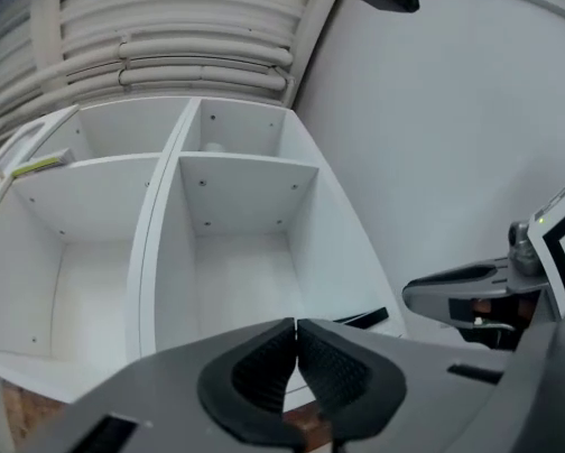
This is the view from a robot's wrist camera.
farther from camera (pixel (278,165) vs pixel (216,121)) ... pixel (216,121)
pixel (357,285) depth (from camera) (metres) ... 0.240
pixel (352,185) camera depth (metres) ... 0.738
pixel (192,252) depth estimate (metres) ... 0.368
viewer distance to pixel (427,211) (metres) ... 0.413
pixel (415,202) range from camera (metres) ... 0.452
